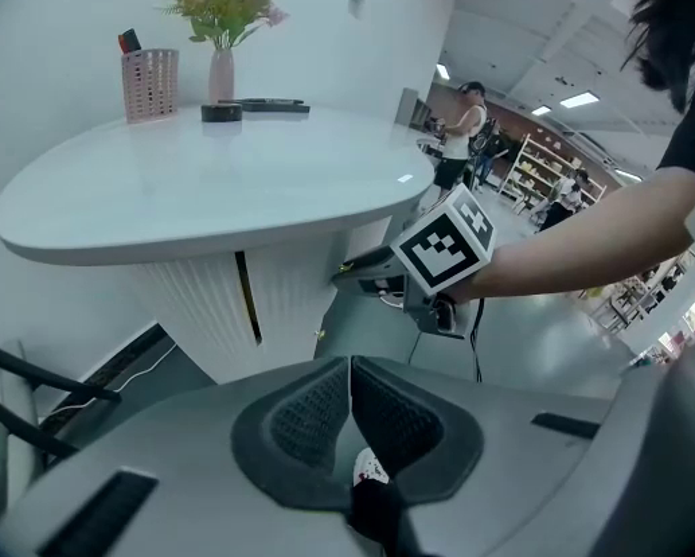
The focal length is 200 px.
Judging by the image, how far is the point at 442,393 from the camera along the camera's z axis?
0.071 m

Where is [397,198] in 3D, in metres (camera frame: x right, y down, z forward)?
(0.024, -0.038, 0.091)

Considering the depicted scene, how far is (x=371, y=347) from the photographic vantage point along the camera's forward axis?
0.902m

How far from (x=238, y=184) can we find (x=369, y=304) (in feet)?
3.288

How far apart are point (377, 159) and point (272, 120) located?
0.622ft

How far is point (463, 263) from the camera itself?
15.8cm

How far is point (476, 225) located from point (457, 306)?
0.352 ft

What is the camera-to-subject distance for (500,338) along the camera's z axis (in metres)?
1.058

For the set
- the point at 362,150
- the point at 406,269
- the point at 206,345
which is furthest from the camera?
the point at 206,345

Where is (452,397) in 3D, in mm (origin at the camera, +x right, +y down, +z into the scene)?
(39, 46, 68)

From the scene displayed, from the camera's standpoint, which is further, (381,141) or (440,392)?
(381,141)

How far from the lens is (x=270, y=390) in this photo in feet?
0.245

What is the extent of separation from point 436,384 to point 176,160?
0.171 m

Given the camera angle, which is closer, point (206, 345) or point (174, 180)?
point (174, 180)

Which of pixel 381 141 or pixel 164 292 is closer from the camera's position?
pixel 164 292

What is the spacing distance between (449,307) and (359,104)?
51.28 inches

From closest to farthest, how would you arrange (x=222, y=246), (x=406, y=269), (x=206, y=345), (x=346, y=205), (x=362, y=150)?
(x=222, y=246)
(x=346, y=205)
(x=362, y=150)
(x=406, y=269)
(x=206, y=345)

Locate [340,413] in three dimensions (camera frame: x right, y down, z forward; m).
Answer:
(-0.004, 0.073, 0.101)

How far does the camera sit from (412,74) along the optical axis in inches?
48.52

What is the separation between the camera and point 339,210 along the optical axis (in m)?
0.071

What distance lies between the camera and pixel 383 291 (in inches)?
9.35

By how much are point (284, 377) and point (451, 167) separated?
7.112 feet

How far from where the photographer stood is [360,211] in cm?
7.6
